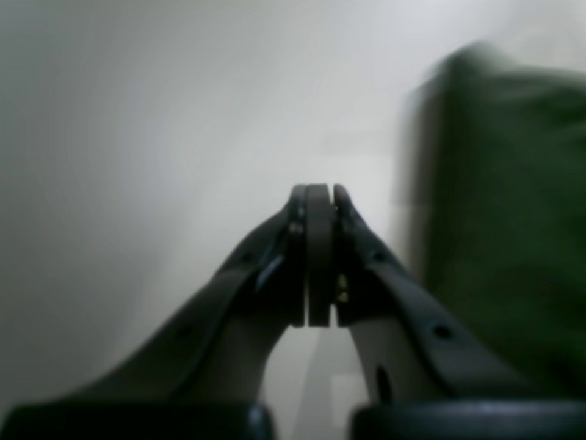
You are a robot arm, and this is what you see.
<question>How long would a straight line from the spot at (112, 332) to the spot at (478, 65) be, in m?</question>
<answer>About 0.258 m</answer>
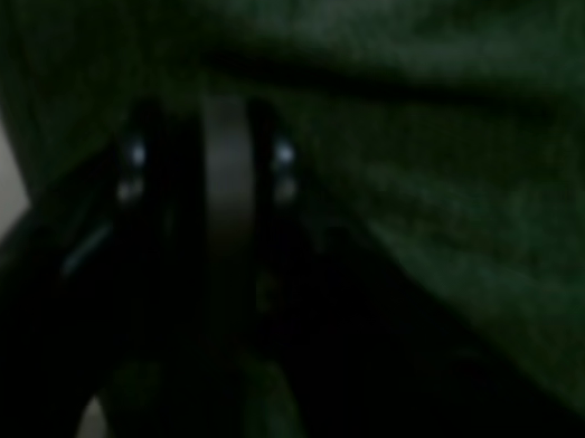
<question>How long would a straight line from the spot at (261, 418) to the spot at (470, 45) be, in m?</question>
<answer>About 0.091 m</answer>
